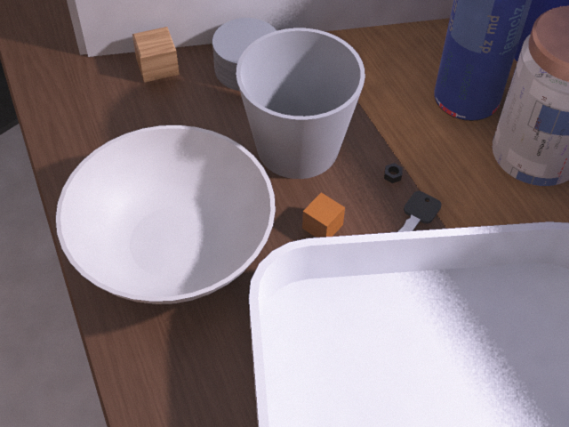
the block at (x=156, y=54) distance to camera (cm):
68.3
line length the nut at (x=394, y=169) to the key at (x=420, y=210) (cm):
4.2
estimated depth of pixel (x=140, y=33) (cm):
69.5
the bowl at (x=165, y=213) range from camera (cm):
62.1
the nut at (x=394, y=169) depth (from camera) (cm):
64.9
estimated 3D distance, the bowl at (x=165, y=213) to the block at (x=156, y=54) (cm):
14.2
farther of pixel (x=348, y=392) and pixel (x=311, y=65):
pixel (x=311, y=65)
